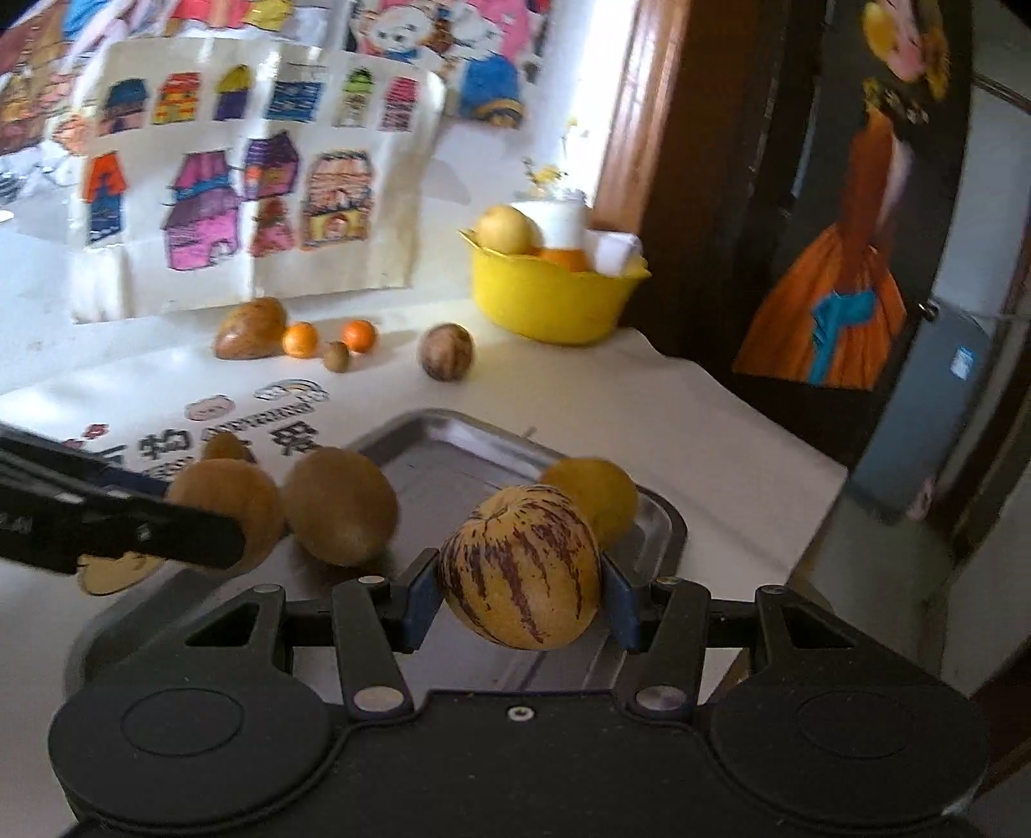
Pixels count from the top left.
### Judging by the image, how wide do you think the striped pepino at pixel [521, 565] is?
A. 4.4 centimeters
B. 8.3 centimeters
A. 4.4 centimeters

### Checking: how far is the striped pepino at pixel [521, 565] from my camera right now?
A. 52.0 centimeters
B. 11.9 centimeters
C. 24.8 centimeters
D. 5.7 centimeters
B. 11.9 centimeters

